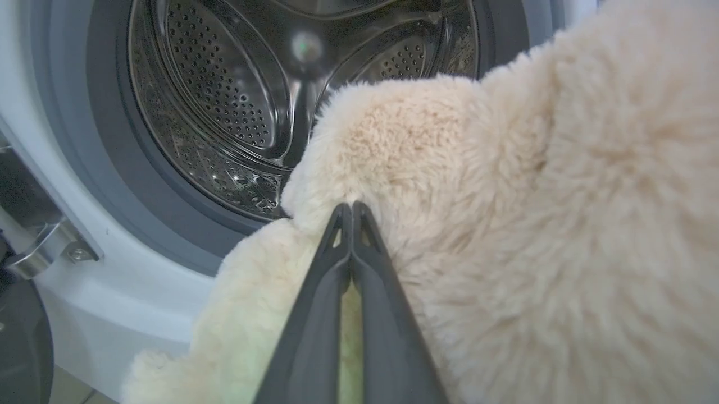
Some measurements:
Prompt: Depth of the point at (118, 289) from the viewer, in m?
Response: 0.247 meters.

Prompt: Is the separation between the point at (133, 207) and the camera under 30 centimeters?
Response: Yes.

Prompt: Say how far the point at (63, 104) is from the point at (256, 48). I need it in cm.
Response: 39.0 centimeters.

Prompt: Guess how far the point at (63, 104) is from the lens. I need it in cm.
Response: 15.4 centimeters.

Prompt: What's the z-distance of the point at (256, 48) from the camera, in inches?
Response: 19.1 inches.

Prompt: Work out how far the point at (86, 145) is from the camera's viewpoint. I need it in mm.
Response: 170 millimeters.

